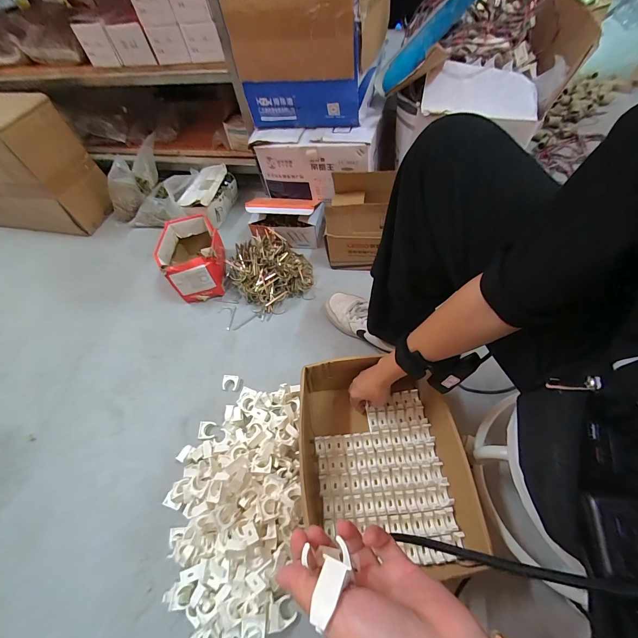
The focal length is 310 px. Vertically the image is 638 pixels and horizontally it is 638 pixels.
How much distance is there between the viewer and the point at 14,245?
985 millimetres

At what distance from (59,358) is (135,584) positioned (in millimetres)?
526

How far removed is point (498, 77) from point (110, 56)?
0.87 m

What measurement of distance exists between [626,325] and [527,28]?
0.78 metres

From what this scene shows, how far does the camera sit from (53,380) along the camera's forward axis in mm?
719

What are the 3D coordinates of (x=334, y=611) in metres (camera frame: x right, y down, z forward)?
(0.008, 0.154, 0.164)

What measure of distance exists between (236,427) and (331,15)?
0.77 meters

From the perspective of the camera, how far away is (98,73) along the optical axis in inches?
31.22

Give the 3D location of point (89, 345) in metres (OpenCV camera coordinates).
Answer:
(-0.556, 0.064, 0.763)

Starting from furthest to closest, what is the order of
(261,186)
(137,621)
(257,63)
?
(261,186), (257,63), (137,621)

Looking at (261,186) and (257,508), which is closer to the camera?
(257,508)

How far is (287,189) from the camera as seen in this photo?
862 millimetres

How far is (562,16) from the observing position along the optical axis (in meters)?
0.66

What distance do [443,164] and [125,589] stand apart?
0.75 m

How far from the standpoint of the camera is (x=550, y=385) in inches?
10.96

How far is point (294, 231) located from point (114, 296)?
0.51 metres

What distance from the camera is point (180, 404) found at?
65.8 cm

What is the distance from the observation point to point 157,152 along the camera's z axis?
3.192 ft

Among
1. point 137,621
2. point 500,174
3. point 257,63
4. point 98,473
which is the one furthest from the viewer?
point 257,63

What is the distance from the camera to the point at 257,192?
1.05 metres

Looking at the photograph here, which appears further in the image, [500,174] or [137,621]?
[137,621]

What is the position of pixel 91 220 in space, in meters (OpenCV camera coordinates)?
(-0.703, -0.301, 0.974)

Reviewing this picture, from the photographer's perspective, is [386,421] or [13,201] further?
[13,201]
